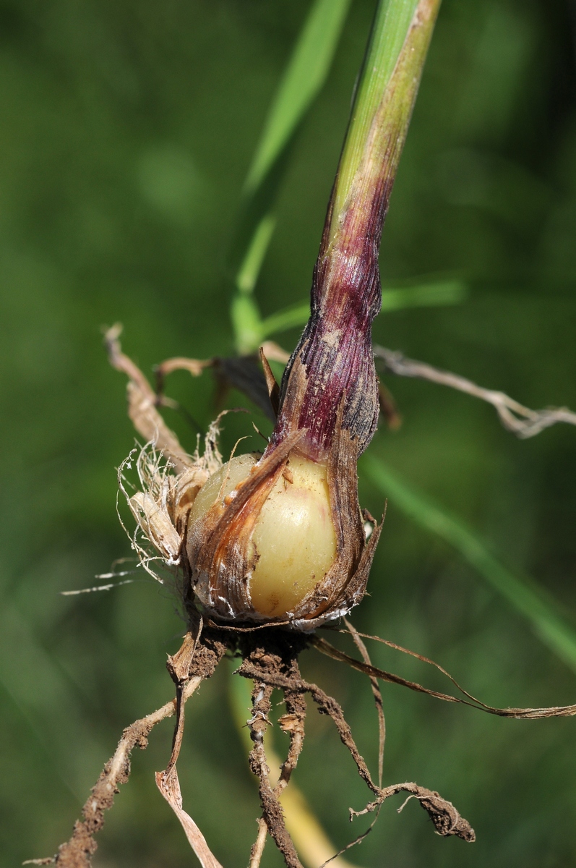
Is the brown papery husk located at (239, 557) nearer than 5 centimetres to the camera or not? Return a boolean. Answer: False
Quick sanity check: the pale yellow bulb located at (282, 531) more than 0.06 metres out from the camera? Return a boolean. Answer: True
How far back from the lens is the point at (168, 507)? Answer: 11.6 centimetres, roughly.
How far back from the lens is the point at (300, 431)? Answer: 10.2 centimetres or so.
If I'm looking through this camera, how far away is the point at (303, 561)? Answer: The point at (303, 561) sits about 10.0 centimetres away.
